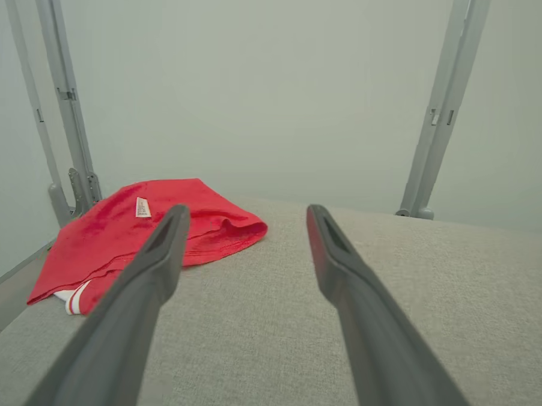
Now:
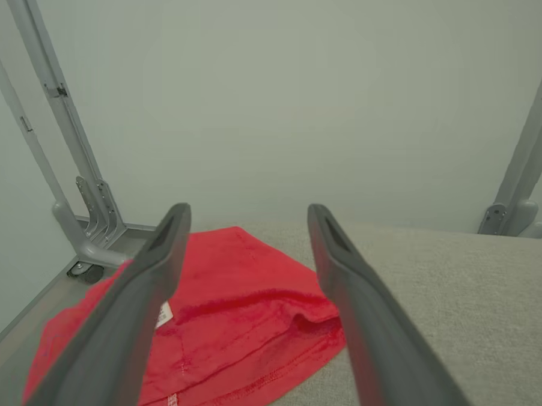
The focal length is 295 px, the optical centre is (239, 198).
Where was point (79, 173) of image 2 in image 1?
[73, 166]
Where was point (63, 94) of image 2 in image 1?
[72, 98]
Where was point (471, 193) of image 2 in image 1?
[383, 199]
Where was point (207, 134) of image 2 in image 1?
[186, 139]
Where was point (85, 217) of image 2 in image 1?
[72, 207]
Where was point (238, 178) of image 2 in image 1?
[208, 178]
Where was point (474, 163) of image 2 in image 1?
[383, 175]
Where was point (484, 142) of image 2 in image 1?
[389, 159]
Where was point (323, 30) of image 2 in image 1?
[276, 69]
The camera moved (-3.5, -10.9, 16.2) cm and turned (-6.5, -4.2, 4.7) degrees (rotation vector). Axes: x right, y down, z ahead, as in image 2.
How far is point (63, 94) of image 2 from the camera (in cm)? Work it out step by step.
Match in image 1: (72, 98)
Lens distortion: small
With the camera's turn undone = (72, 98) rotated by (6.5, 4.2, -4.7) degrees = (84, 77)
Shift in x = 84 - 63 = 21 px
Pixels from centre = 84 - 239 = -155 px
Depth = (focal length * move right - pixels from centre * move ahead) / shift = (295 * (-3.5) - (-155) * 16.2) / 21 = (-1032.5 - (-2511)) / 21 = 1478.5 / 21 = 70.4 cm
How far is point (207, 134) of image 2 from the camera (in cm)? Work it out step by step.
Match in image 1: (186, 139)
Lens distortion: small
With the camera's turn undone = (186, 139) rotated by (6.5, 4.2, -4.7) degrees = (201, 108)
Shift in y = 108 - 134 = -26 px
Pixels from centre = 108 - 198 = -90 px
Depth = (focal length * move down - pixels from centre * move ahead) / shift = (295 * (-10.9) - (-90) * 16.2) / (-26) = (-3215.5 - (-1458)) / (-26) = -1757.5 / (-26) = 67.6 cm
